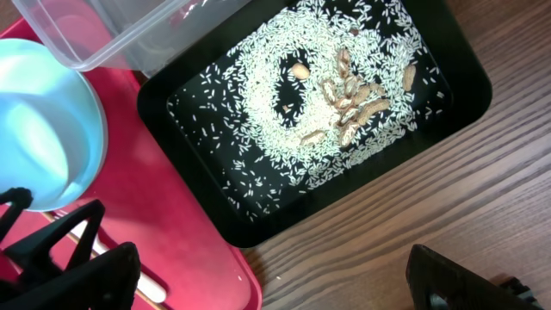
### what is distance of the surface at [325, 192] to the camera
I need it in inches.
Depth: 11.2 inches.

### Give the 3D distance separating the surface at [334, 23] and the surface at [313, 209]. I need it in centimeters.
I'd say 17.8 centimeters.

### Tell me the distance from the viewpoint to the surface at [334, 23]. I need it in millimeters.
Its depth is about 264 millimeters.

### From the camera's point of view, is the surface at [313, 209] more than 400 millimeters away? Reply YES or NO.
NO

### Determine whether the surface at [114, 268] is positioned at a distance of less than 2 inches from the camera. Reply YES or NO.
NO

